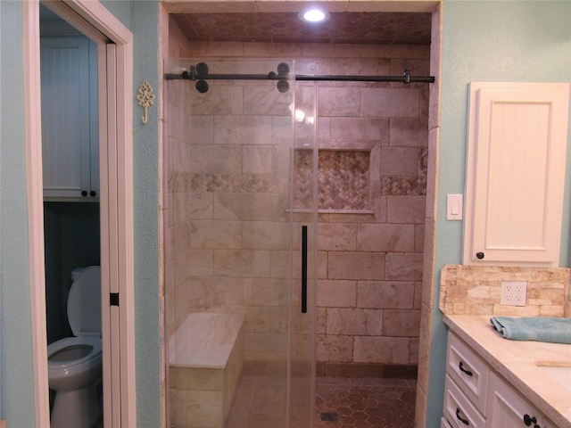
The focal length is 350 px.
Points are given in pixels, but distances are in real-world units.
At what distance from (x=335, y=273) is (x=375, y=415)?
40.2 inches

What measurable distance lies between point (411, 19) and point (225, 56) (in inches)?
52.8

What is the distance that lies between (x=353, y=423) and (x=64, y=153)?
2.58m

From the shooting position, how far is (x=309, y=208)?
1878mm

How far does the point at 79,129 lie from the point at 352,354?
8.47 ft

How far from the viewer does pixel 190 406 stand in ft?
6.23

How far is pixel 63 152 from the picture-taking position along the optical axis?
2.25 m

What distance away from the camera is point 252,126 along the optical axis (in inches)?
73.2

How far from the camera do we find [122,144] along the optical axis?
1.61 m

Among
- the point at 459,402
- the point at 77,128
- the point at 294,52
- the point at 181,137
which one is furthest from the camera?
the point at 294,52

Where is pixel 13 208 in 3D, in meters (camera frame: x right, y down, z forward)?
(-0.78, -0.02, 1.00)

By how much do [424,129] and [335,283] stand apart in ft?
4.58

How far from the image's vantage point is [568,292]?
1.63m

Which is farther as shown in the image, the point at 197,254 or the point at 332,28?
the point at 332,28

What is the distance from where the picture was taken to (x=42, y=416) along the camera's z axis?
1109mm

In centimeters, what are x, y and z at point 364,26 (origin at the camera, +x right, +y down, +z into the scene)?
(53, -126, 236)

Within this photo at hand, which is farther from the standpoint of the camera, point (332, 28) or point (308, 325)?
point (332, 28)

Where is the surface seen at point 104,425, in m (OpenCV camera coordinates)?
(-0.88, 1.03, 1.70)

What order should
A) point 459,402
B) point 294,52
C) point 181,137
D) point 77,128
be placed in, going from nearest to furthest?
point 459,402 < point 181,137 < point 77,128 < point 294,52

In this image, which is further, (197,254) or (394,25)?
(394,25)

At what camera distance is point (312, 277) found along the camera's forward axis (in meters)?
1.93

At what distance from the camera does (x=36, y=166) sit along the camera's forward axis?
1068 millimetres

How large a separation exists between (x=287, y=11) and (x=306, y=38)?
0.97 m
